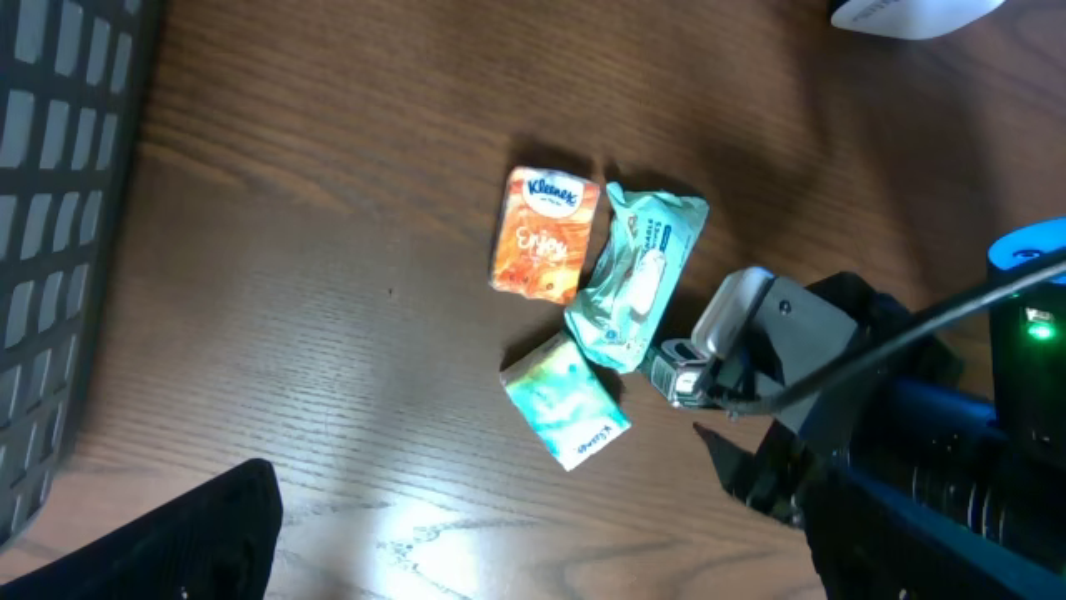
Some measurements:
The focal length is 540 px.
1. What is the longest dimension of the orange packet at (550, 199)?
3.0 inches, roughly.
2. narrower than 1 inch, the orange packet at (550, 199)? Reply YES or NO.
NO
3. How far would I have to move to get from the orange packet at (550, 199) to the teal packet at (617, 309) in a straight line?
approx 3.0 inches
